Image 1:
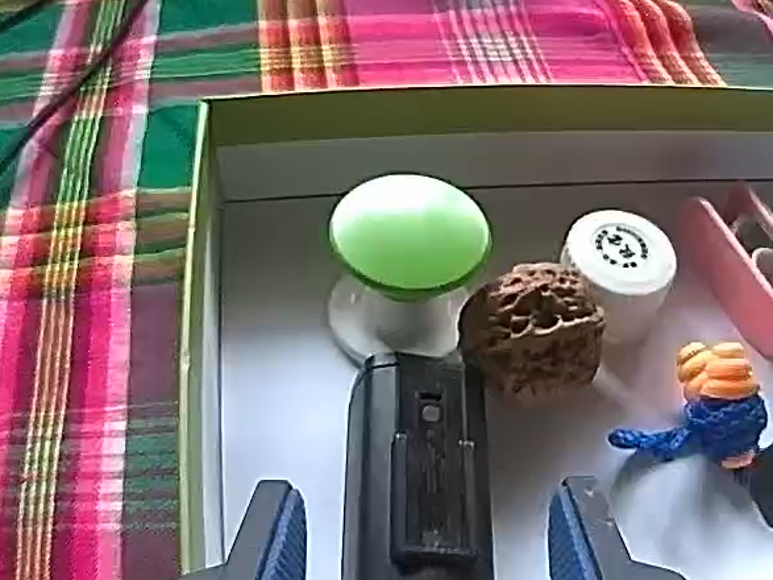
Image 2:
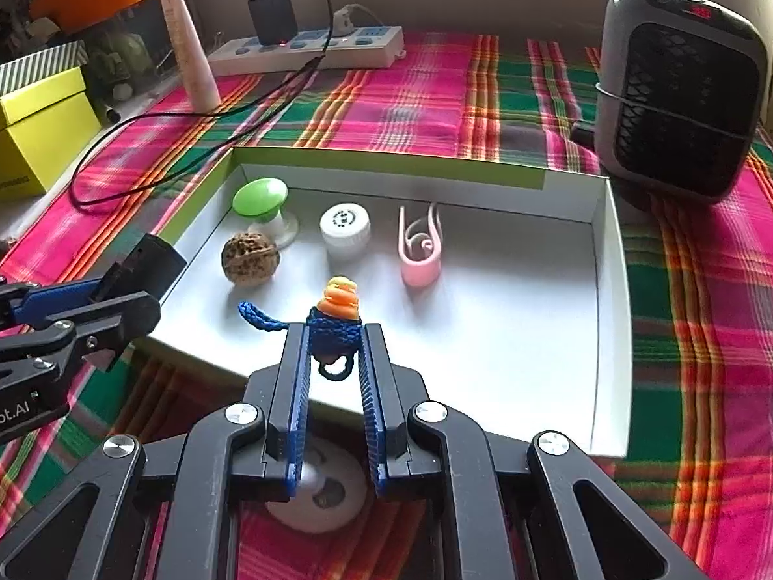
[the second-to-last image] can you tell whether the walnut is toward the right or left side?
Right
